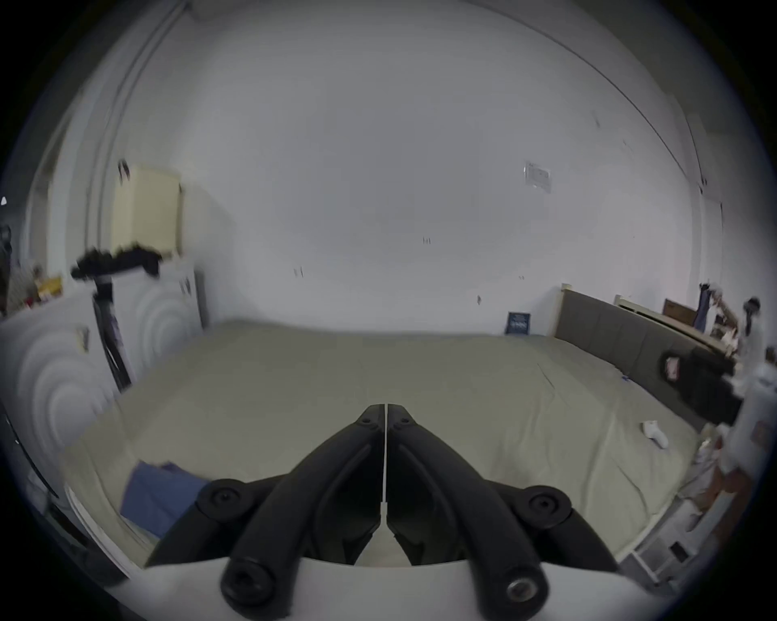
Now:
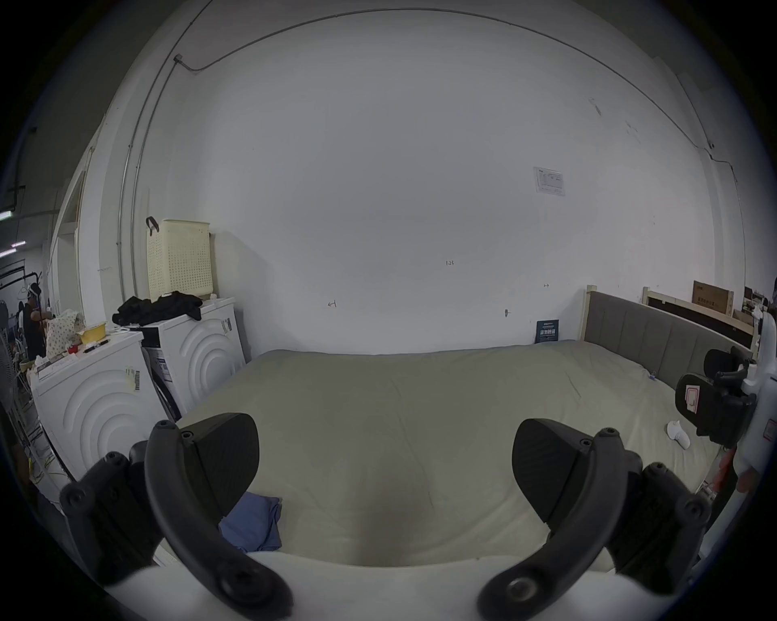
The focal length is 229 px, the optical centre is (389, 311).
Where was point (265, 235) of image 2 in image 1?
[238, 193]
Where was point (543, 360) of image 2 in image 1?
[515, 352]
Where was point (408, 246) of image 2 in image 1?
[386, 220]
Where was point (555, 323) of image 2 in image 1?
[527, 316]
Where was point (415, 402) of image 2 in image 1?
[381, 380]
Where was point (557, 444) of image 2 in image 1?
on the gripper
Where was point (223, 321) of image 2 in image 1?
[183, 283]
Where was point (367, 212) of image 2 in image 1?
[348, 180]
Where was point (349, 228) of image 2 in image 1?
[326, 193]
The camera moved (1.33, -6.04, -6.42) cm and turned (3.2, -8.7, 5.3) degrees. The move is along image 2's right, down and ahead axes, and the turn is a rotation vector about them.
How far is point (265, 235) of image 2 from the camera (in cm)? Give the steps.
In image 1: (238, 193)
Lens distortion: too large to triangulate
Estimated depth: about 116.7 cm
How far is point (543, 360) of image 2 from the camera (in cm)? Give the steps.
In image 1: (515, 352)
Lens distortion: too large to triangulate
Estimated depth: about 94.6 cm
